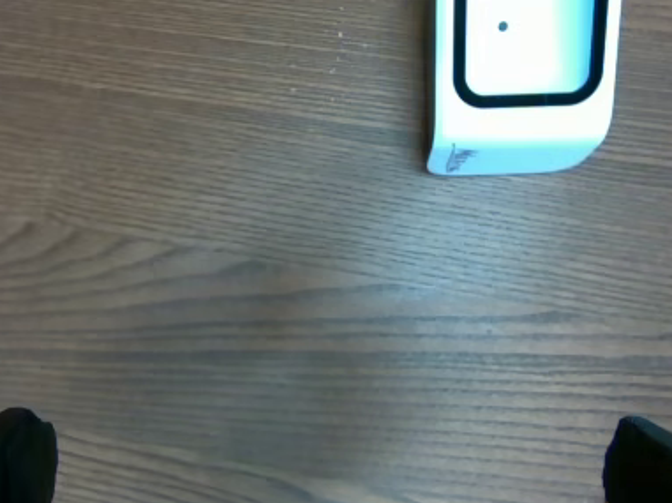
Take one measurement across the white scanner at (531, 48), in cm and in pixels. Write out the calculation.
Real size ≈ 8.8 cm
Edges: (432, 45), (615, 52)
Apparent size = √((615 − 432)² + (52 − 45)²) = 183 px
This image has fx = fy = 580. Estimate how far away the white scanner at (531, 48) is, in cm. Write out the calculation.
Distance = focal length × real size / apparent size = 580 × 8.8 / 183 = 27.9 cm
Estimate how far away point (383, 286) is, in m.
0.342
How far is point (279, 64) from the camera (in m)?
0.355
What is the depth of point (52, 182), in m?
0.355
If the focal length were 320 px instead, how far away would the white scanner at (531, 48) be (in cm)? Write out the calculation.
Distance = focal length × real size / apparent size = 320 × 8.8 / 183 = 15.4 cm
